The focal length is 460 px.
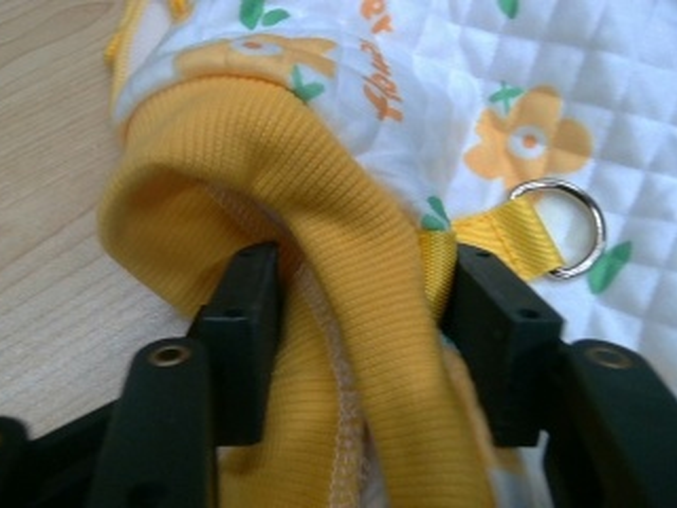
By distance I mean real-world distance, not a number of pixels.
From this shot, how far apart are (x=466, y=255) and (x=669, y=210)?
0.176 feet

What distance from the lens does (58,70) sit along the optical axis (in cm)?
13.3

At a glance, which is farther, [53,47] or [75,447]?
[53,47]

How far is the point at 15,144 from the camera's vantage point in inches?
4.85

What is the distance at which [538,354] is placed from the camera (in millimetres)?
72

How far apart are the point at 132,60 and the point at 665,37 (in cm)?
13.6

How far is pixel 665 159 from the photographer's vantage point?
108 mm

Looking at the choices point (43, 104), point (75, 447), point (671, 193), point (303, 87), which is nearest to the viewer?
point (75, 447)

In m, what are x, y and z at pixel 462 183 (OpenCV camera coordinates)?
(0.032, -0.018, 0.121)

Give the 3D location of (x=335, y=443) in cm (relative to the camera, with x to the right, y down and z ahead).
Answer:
(-0.1, 3.2, 7.9)

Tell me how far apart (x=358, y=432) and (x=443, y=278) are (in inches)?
1.27

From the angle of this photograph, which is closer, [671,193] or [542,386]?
[542,386]

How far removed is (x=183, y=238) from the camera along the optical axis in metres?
0.085

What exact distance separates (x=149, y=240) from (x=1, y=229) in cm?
6.0

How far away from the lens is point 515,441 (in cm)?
7.6

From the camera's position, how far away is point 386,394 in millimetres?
74

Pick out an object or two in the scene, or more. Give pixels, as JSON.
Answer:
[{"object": "metal ring", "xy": [565, 227]}]

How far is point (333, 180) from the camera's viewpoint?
0.234 ft
